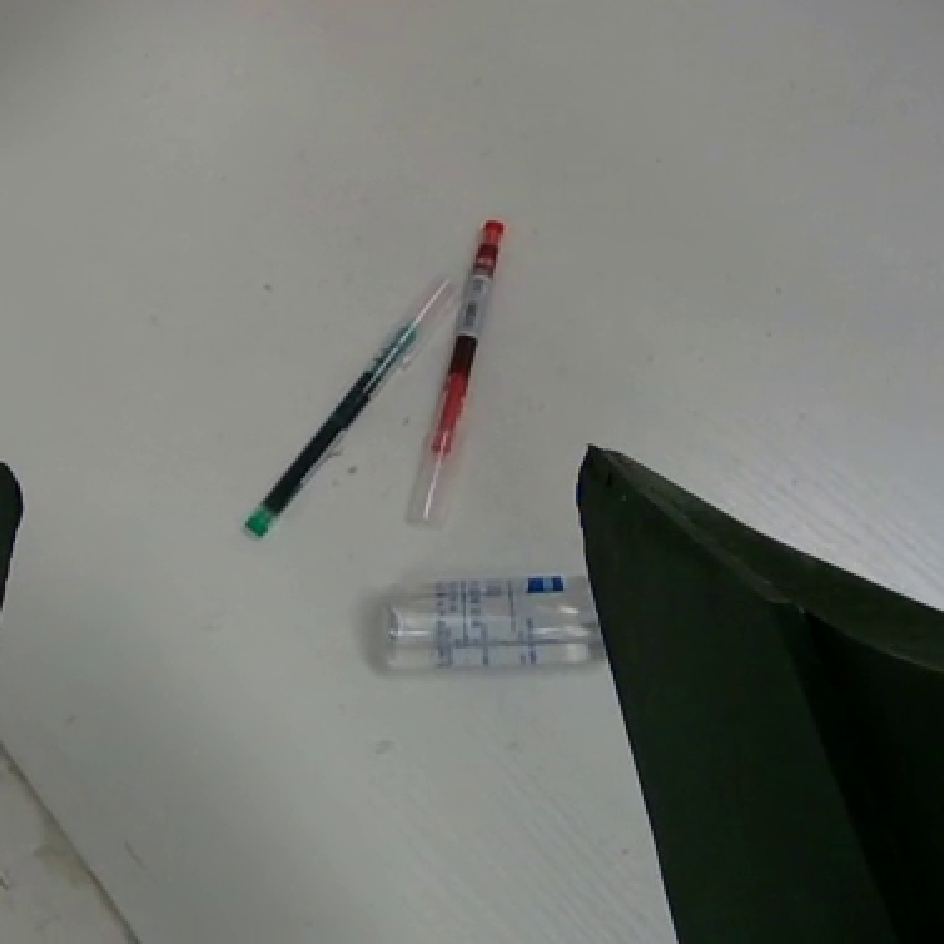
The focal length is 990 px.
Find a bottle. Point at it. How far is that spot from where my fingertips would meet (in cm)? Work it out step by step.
Where the fingertips would meet: pixel (295, 478), depth ~ 14.9 cm
Bottle: pixel (494, 619), depth ~ 36.4 cm
Ahead = object depth - fingertip depth = 36.4 - 14.9 = 21.5 cm
Right of the fingertips ~ 6.5 cm
Down from the fingertips ~ 8.0 cm
Distance = sqrt(ahead**2 + right**2 + down**2) = sqrt(21.5**2 + 6.5**2 + 8.0**2) = 23.8 cm
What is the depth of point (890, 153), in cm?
43.7
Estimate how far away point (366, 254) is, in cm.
46.1
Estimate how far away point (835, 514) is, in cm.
38.4
